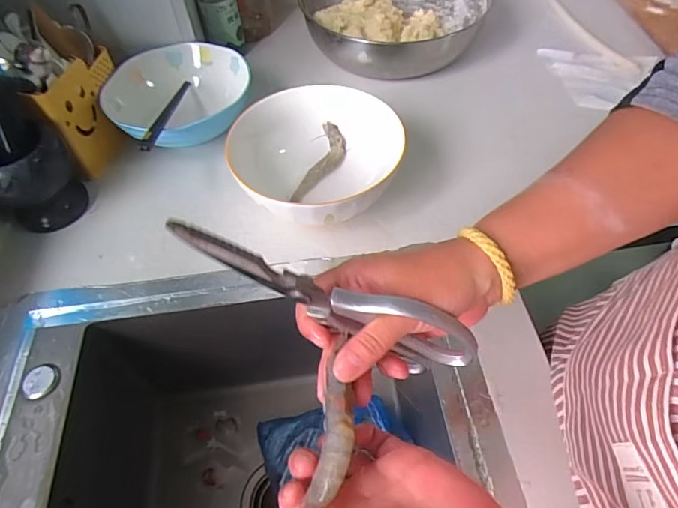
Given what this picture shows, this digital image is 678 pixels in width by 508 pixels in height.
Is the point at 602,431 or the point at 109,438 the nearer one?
the point at 602,431

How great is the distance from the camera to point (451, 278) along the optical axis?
0.921 feet

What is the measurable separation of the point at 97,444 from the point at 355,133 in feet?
1.678

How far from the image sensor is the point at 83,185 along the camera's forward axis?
2.085 feet

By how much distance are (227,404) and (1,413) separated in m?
0.271

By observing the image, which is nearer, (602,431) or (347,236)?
(602,431)

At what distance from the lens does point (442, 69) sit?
73.5 cm

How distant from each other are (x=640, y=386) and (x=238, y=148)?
47.1cm

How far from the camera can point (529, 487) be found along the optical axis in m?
0.396

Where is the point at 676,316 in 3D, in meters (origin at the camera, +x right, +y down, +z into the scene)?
(0.193, 0.036, 0.267)

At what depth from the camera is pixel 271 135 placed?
59.6 cm

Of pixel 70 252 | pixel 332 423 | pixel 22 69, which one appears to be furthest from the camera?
pixel 70 252

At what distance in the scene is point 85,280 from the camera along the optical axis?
549 mm

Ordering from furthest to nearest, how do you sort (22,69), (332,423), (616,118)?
(22,69) → (616,118) → (332,423)

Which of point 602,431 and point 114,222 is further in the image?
point 114,222

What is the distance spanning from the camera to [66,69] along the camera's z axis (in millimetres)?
583

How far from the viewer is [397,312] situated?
270 millimetres

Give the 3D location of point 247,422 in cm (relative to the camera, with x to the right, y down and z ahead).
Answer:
(-12.7, 23.4, 65.1)

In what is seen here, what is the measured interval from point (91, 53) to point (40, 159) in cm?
20.1

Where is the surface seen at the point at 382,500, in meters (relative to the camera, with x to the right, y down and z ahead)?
(0.024, 0.139, 0.264)

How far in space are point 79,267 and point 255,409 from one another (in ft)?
0.975

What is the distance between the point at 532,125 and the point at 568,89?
9.6 centimetres

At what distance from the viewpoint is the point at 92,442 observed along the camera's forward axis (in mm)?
587
